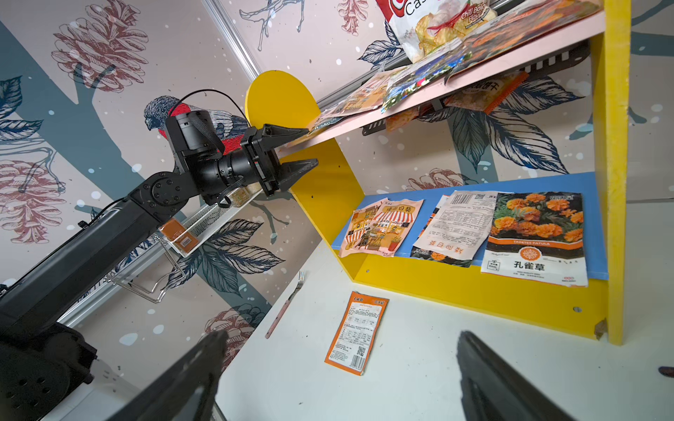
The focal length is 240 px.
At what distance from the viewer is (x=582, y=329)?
1.174 ft

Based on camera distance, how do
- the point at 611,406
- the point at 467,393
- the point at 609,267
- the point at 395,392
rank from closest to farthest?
the point at 467,393 < the point at 609,267 < the point at 611,406 < the point at 395,392

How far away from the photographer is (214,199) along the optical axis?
16.18 inches

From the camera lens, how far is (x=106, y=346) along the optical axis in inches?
22.67

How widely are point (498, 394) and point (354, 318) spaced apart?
561mm

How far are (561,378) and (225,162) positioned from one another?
1.919 feet

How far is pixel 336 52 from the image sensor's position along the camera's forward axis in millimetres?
659

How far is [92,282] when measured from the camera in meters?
0.303

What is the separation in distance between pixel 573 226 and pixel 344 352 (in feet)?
1.542

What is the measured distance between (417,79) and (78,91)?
0.774 m

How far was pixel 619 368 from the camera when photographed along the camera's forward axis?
317 mm

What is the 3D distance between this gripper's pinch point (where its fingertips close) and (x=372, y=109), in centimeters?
28.1

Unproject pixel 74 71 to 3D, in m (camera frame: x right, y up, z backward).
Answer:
(-0.623, 0.300, -0.557)

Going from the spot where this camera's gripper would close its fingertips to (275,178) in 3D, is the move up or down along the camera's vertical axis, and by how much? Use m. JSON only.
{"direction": "up", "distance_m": 0.097}

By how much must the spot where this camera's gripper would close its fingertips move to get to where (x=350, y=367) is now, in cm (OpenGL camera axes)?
(2.6, -26.6, -40.6)

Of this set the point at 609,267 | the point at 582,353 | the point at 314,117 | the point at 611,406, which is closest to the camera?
the point at 609,267

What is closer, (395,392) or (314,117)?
(395,392)

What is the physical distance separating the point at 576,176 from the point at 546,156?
184 mm

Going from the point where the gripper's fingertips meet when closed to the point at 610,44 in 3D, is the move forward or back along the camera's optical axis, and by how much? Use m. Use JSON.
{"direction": "forward", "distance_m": 0.079}

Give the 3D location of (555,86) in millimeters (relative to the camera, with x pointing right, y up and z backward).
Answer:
(437, 228, -475)

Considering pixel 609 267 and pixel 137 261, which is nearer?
pixel 609 267

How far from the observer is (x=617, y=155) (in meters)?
0.209

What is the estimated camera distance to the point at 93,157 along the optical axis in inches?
22.58

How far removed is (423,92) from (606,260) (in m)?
0.298

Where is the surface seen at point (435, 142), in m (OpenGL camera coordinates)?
(0.279, 0.176, -0.678)

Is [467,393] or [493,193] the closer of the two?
[467,393]

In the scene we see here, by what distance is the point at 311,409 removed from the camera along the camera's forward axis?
483 millimetres
